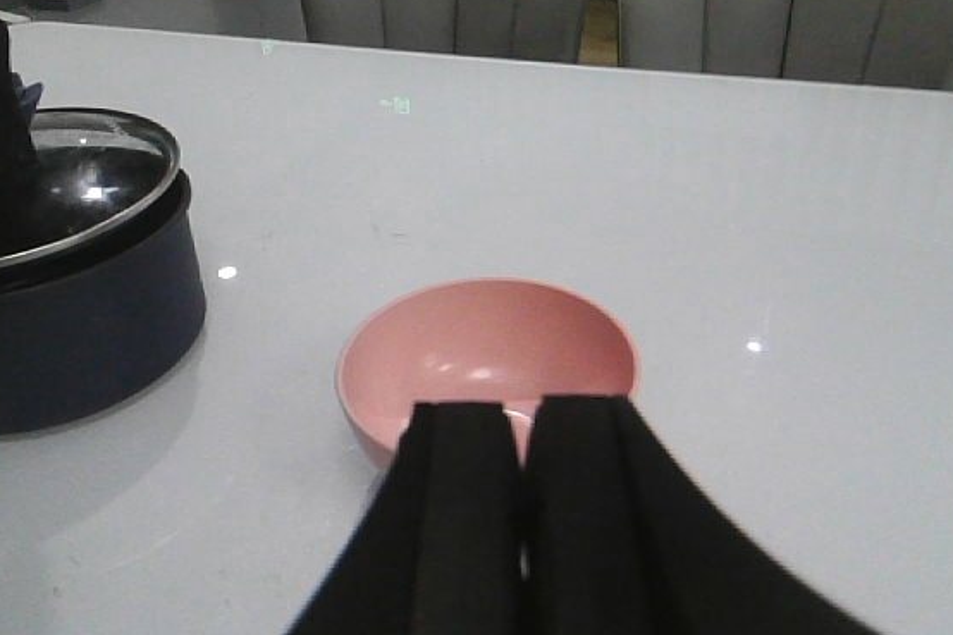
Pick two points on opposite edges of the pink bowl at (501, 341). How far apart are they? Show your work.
Actual span ~ 13.6 cm
Edges: (336, 378), (636, 359)
Span in the image = sqrt((636 - 336)**2 + (378 - 359)**2) = 301 px
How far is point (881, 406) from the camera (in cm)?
43.7
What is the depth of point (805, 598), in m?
0.072
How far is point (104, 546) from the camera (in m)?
0.367
